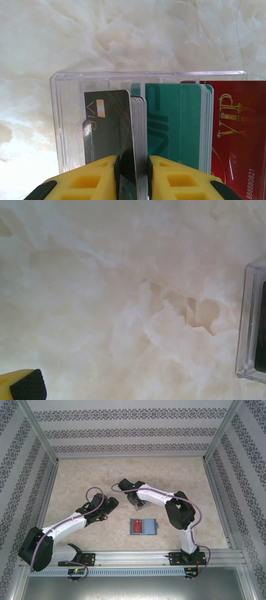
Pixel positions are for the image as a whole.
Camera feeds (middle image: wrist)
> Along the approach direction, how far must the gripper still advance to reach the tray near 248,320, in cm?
14.3
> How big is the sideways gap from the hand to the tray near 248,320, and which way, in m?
0.076 right
